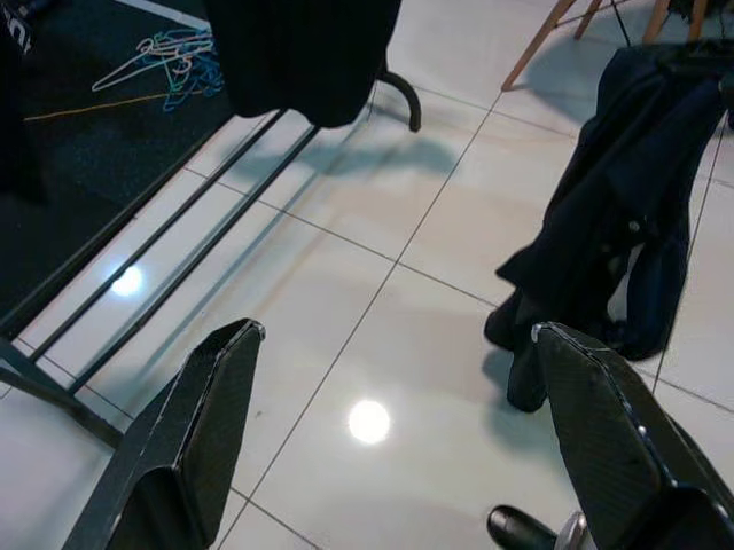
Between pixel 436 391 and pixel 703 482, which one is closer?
pixel 703 482

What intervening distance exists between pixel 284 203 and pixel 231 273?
0.216 metres

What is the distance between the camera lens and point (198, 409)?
0.075 meters

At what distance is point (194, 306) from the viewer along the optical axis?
96.8cm

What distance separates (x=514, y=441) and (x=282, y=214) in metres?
0.684

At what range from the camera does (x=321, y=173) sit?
1147 mm

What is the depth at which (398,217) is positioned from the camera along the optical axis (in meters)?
1.063

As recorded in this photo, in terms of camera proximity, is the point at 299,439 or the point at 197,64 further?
the point at 197,64

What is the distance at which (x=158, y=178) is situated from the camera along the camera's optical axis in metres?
1.157

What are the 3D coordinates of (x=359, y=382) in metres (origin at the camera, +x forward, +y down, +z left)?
(0.870, 0.205, 0.022)

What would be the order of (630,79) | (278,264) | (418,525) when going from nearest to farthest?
(630,79) < (418,525) < (278,264)

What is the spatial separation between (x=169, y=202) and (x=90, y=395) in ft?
1.572

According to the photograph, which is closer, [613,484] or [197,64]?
[613,484]

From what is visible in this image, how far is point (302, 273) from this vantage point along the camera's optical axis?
0.997 m

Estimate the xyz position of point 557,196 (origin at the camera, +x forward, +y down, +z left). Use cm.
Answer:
(53.2, -8.7, -21.4)

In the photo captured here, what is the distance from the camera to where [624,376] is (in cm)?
8.2

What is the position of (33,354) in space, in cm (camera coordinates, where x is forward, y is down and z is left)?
(92.9, 16.6, 67.9)

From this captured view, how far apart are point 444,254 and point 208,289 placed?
0.509m

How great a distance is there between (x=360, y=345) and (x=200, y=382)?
32.86 inches

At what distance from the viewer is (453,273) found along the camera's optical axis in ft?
3.211

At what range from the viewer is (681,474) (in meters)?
0.066

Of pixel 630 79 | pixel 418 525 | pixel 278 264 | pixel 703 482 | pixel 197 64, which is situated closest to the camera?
pixel 703 482

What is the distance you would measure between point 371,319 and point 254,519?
0.407 metres
